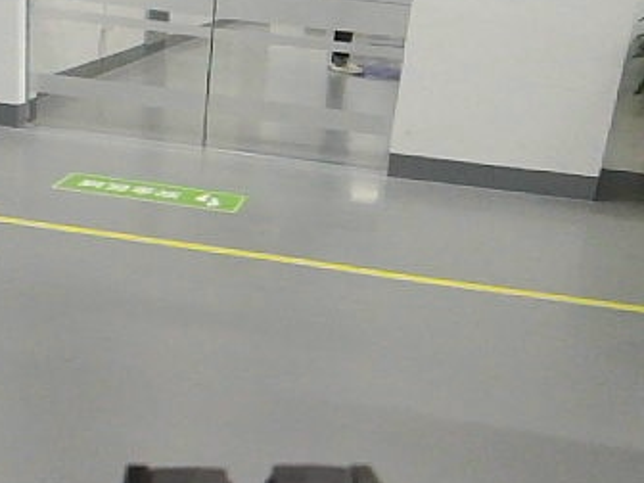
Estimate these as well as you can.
The camera is separated from pixel 551,133 by 4.48 m.
The depth of pixel 276,223 is 3.59 m.
In this photo, of pixel 160,269 and pixel 485,89, the more distant one is pixel 485,89.
Pixel 50,420 is at a depth of 1.98 m.
The z-distance from the camera to pixel 478,108 is 4.48 m.
